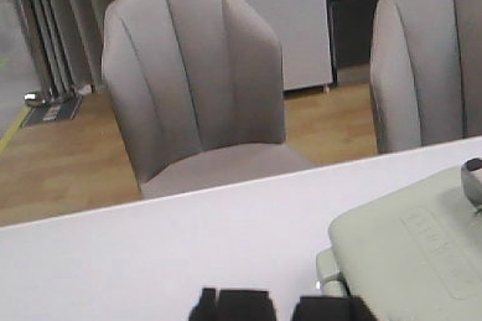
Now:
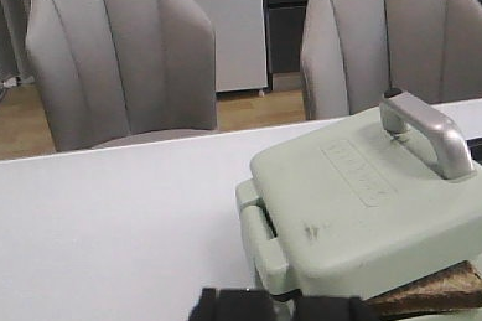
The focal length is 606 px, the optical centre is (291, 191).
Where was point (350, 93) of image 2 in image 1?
[421, 109]
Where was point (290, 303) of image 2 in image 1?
out of view
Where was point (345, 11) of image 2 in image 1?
[413, 23]
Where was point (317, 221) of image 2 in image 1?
[403, 313]
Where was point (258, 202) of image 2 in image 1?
[339, 277]
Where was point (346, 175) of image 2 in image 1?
[429, 255]
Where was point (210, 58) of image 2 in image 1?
[277, 73]
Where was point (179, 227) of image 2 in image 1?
[260, 285]
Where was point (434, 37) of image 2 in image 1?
out of view
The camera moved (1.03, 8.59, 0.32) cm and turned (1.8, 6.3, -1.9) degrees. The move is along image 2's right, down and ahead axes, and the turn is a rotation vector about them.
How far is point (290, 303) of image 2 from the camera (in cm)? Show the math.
In image 1: out of view, so can't triangulate
Depth ≈ 45.7 cm
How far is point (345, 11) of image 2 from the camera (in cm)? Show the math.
In image 1: (413, 23)
Lens distortion: small
With the camera's turn undone = (413, 23) rotated by (-1.8, -6.3, 1.9) degrees = (349, 49)
Disparity in y = 49 − 11 = 38 px
Pixels from centre = 49 − 191 = -142 px
Depth = (focal length × move down − pixels from centre × move ahead) ÷ disparity = (606 × 8.59 − (-142) × 0.32) ÷ 38 = (5205.54 − (-45.44)) ÷ 38 = 5250.98 ÷ 38 = 138.2 cm
